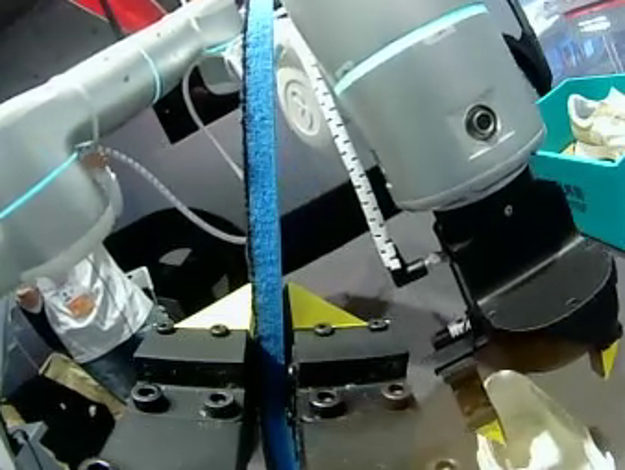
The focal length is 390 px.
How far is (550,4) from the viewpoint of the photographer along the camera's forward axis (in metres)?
4.591

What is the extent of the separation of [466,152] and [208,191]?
2625 mm

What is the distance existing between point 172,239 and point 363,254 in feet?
6.888

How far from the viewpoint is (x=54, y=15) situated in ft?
15.870

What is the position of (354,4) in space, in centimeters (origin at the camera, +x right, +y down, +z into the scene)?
(2.0, -9.9, 15.0)

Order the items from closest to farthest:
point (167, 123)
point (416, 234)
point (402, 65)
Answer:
point (402, 65)
point (416, 234)
point (167, 123)

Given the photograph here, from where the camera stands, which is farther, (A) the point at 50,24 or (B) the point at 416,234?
(A) the point at 50,24

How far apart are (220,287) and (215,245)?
0.346 metres

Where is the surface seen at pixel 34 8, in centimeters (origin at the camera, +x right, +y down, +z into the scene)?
(-479.0, -364.4, 462.2)

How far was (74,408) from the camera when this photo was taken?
60.04 inches

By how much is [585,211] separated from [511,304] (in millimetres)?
455

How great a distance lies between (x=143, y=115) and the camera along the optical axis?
2.499 meters

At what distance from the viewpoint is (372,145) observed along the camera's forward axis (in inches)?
7.40

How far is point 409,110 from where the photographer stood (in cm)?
16.2

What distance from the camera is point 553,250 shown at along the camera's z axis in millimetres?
174

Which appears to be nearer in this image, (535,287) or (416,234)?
(535,287)

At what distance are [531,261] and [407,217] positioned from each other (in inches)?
32.43

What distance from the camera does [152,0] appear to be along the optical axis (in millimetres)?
5560

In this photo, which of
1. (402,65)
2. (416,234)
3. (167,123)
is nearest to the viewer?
(402,65)

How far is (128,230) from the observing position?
8.624 ft

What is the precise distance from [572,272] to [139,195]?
280.5cm

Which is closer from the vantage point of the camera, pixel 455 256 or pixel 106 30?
pixel 455 256

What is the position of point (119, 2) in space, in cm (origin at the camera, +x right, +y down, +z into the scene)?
(-330.8, -385.4, 524.2)
